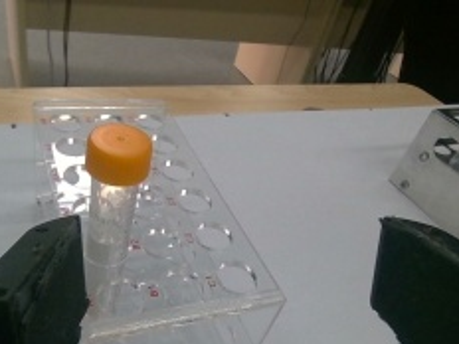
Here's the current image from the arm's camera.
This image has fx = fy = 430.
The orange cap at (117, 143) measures 0.8 inches across.
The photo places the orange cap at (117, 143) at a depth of 5.3 inches.
